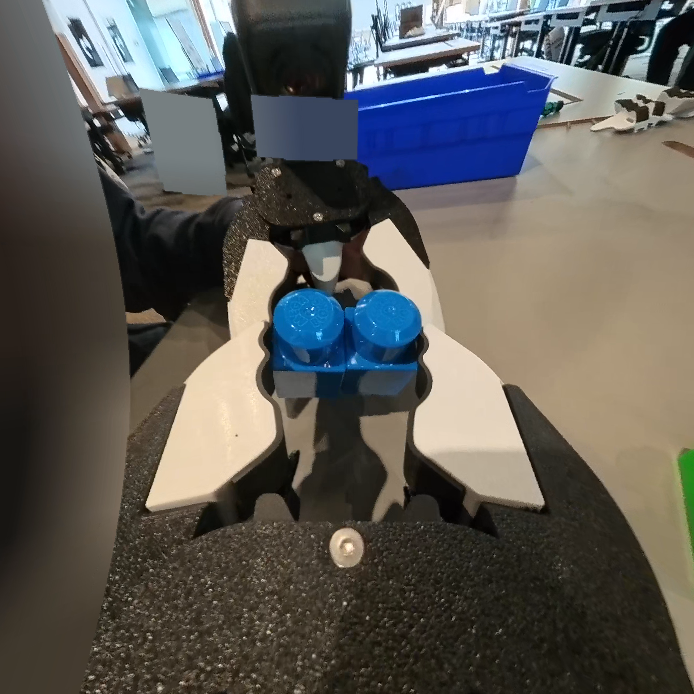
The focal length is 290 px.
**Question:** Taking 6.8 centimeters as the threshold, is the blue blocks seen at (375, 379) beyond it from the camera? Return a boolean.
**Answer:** True

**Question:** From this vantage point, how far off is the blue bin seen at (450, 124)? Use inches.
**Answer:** 14.4 inches.

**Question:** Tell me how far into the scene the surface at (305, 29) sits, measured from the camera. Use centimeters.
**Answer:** 10.5 centimeters.

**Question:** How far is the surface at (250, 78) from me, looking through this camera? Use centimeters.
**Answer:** 12.3 centimeters.

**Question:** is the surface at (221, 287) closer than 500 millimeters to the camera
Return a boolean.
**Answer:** True

